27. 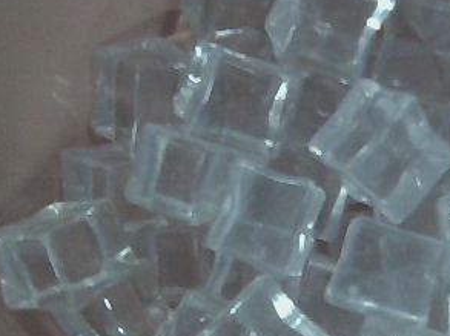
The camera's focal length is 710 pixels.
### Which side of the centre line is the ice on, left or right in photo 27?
right

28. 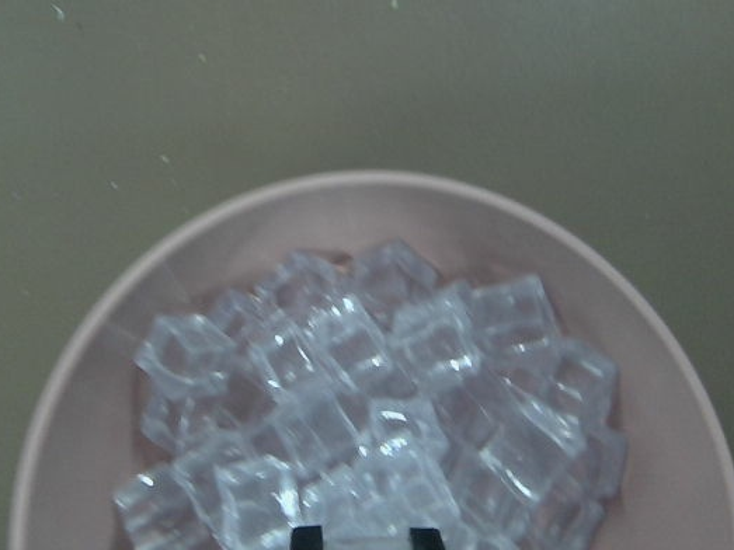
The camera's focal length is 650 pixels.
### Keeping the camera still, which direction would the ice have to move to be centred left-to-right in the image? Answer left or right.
right

